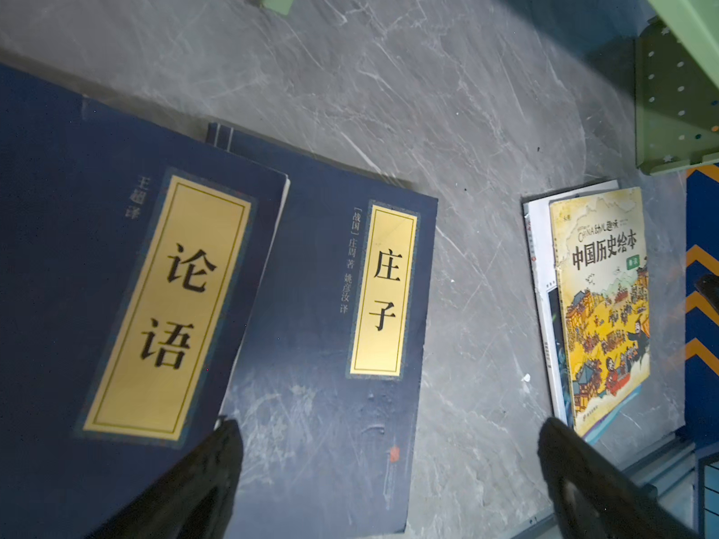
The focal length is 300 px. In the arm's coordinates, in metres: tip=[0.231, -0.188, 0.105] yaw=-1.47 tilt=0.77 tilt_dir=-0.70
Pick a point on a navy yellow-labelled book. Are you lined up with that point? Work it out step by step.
Navy yellow-labelled book: at (126, 221)
Going straight down, the gripper lands at: (311, 373)
Gap right in the image ≈ -0.075 m
Gap up in the image ≈ 0.067 m
Image right, in the arm's axes = (cos(yaw), sin(yaw)) = (cos(-1.47), sin(-1.47)) = (0.101, -0.995)
Image up, in the arm's axes = (-sin(yaw), cos(yaw)) = (0.995, 0.101)
Move = gap right · image right + gap up · image up = -0.075 · (0.101, -0.995) + 0.067 · (0.995, 0.101) = (0.059, 0.081) m
New position = tip + move = (0.231, -0.188) + (0.059, 0.081) = (0.290, -0.107) m
Length of the move = √(0.059² + 0.081²) = 0.100 m
Lined up (within 0.02 m)? 0.100 ≥ 0.02, so no
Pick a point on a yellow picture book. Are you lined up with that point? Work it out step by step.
Yellow picture book: at (599, 242)
Going straight down, the gripper lands at: (311, 373)
Gap right in the image ≈ 0.336 m
Gap up in the image ≈ 0.083 m
Image right, in the arm's axes = (cos(yaw), sin(yaw)) = (cos(-1.47), sin(-1.47)) = (0.101, -0.995)
Image up, in the arm's axes = (-sin(yaw), cos(yaw)) = (0.995, 0.101)
Move = gap right · image right + gap up · image up = 0.336 · (0.101, -0.995) + 0.083 · (0.995, 0.101) = (0.117, -0.326) m
New position = tip + move = (0.231, -0.188) + (0.117, -0.326) = (0.348, -0.514) m
Length of the move = √(0.117² + (-0.326)²) = 0.346 m
Lined up (within 0.02 m)? 0.346 ≥ 0.02, so no
